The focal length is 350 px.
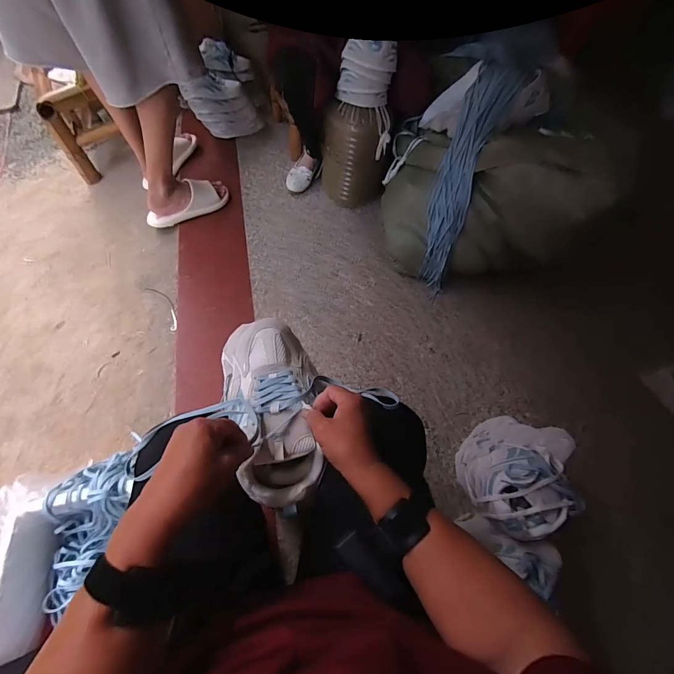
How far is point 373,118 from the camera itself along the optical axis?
3.375 ft

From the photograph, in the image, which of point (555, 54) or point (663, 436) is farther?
point (555, 54)

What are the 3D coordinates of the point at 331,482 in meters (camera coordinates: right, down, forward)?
(-0.008, 0.187, 0.455)

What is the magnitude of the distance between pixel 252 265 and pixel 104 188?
0.662 m

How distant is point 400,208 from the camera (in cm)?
106.5

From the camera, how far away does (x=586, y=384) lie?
3.346 feet

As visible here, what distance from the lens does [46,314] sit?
104.6 cm

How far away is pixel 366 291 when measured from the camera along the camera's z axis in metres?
1.103

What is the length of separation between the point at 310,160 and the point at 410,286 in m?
0.598

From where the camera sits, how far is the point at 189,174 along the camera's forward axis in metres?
1.264

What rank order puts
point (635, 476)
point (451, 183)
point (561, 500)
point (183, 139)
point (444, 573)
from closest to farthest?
point (444, 573)
point (561, 500)
point (451, 183)
point (635, 476)
point (183, 139)

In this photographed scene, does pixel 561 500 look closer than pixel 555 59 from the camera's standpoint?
Yes

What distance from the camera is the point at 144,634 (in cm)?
25.5

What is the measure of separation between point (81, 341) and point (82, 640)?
3.085 feet

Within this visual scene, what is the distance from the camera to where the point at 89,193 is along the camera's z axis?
125.7 centimetres

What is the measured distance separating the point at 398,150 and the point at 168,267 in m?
0.823

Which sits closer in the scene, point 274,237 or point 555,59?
point 274,237

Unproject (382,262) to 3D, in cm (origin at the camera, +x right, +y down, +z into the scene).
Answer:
(15.1, -24.7, 116.5)

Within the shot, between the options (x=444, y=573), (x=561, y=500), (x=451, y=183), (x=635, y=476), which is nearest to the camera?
(x=444, y=573)

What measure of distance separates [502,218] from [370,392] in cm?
70.7

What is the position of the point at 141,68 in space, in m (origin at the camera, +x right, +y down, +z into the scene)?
(-0.458, -0.628, 0.830)

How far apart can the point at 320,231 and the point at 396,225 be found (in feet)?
0.868

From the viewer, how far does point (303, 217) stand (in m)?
1.226
